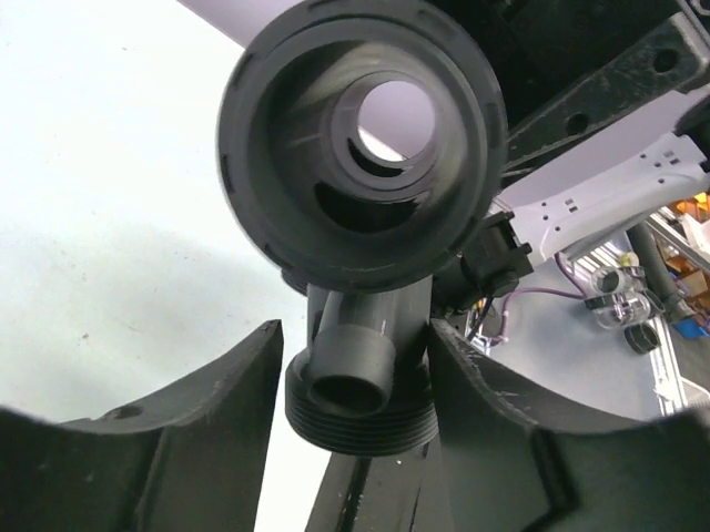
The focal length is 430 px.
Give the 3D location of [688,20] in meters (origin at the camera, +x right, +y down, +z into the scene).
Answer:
(0.115, -0.087, 0.151)

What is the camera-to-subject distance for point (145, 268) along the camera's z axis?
0.430 meters

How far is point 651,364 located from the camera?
0.812 m

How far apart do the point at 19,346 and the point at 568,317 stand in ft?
2.492

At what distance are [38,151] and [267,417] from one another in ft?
1.528

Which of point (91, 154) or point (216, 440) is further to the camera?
point (91, 154)

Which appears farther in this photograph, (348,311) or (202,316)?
(202,316)

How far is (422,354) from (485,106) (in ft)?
0.270

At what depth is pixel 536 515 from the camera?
0.221ft

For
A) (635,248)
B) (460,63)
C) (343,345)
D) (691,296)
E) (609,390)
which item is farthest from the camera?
(691,296)

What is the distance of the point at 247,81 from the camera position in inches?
3.76

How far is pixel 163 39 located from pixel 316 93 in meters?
0.637

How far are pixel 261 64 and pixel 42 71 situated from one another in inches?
21.88

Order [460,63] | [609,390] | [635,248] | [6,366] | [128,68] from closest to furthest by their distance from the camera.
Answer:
[460,63] < [6,366] < [128,68] < [609,390] < [635,248]

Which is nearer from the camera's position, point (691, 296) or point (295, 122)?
point (295, 122)

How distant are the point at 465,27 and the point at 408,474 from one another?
409mm

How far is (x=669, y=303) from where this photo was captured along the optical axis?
91.8 centimetres

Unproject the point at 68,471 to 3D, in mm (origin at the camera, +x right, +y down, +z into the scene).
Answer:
(-31, 22, 46)

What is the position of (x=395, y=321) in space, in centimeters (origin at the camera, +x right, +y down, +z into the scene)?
(1.1, 1.6, 13.0)

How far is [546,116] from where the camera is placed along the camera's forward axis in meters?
0.173

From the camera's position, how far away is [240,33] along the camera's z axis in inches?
29.70

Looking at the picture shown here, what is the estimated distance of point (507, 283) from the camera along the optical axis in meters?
0.522

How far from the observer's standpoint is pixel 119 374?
0.370 m
